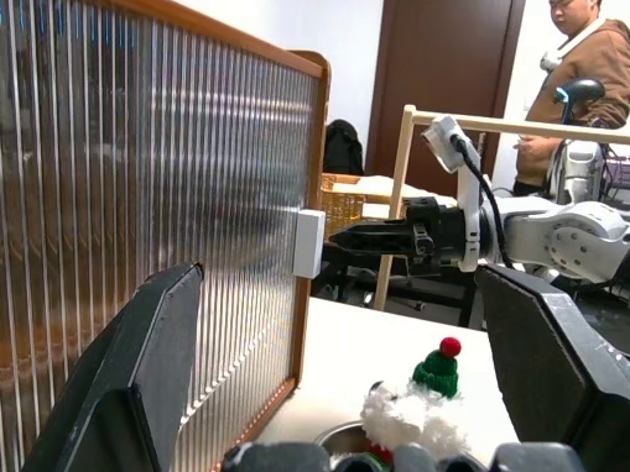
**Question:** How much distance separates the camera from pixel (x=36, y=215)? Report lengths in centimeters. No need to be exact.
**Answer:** 17

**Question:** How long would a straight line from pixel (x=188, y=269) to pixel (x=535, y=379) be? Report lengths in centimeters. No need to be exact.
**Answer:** 7

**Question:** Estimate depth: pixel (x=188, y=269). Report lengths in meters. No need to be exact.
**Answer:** 0.10

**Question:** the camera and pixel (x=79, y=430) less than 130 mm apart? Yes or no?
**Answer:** yes

